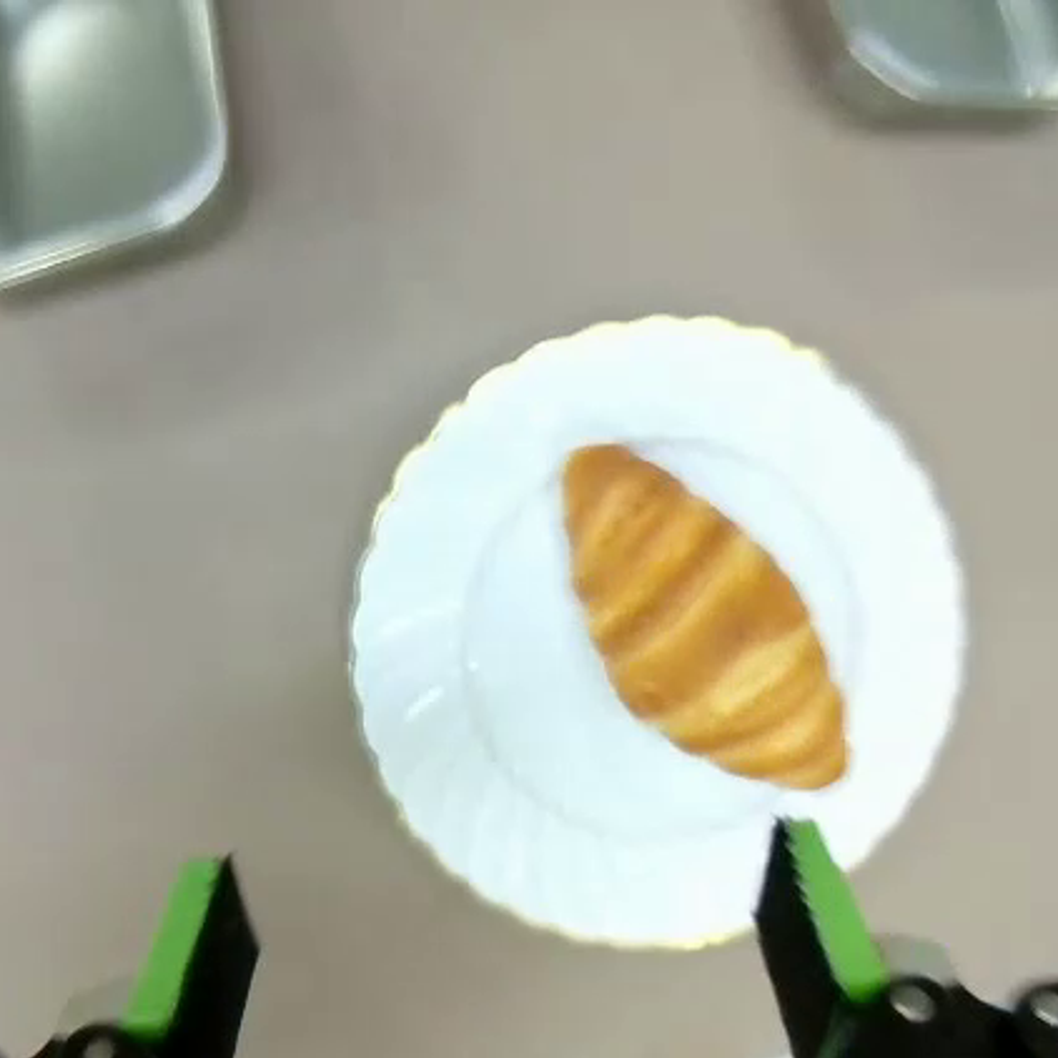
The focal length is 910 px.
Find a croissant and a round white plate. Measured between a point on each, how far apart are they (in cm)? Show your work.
Croissant: at (705, 638), depth ≈ 27.6 cm
Round white plate: at (605, 833), depth ≈ 32.9 cm
Offset across the image ≈ 7.7 cm
Depth offset = 32.9 − 27.6 = 5.3 cm
Total distance = √(offset across the image² + depth offset²) = √(7.7² + 5.3²) = 9.3 cm
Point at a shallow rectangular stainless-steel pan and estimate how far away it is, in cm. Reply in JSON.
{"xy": [58, 126], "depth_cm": 29.7}
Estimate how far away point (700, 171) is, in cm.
29.5
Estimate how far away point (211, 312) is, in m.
0.31
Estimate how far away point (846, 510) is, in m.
0.30
